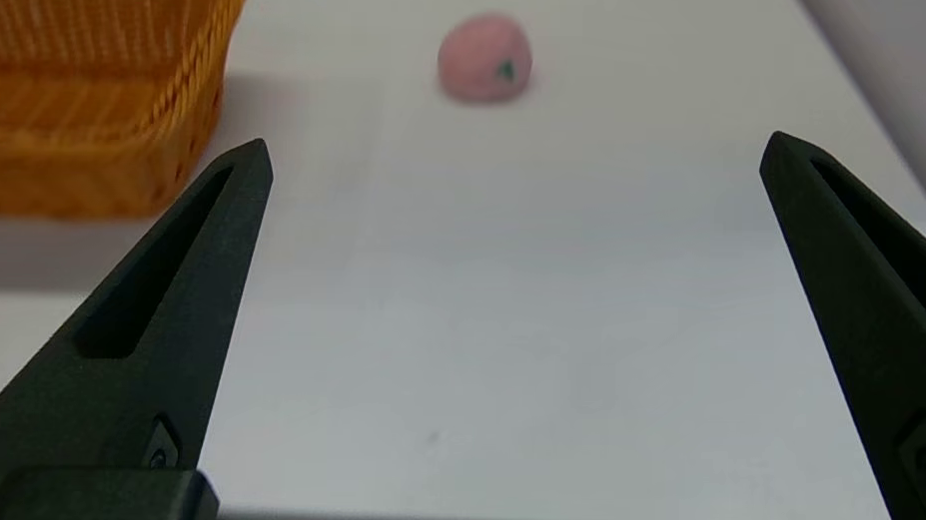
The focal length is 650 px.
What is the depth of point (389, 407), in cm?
26.7
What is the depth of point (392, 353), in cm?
28.6
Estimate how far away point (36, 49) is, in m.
0.430
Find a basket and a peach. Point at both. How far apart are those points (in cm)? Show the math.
Basket: pixel (15, 80), depth ≈ 43.6 cm
Peach: pixel (484, 58), depth ≈ 40.2 cm
Difference across the image ≈ 31.8 cm
Depth difference = 43.6 - 40.2 = 3.4 cm
Distance = sqrt(difference across the image^2 + depth difference^2) = sqrt(31.8^2 + 3.4^2) = 32.0 cm
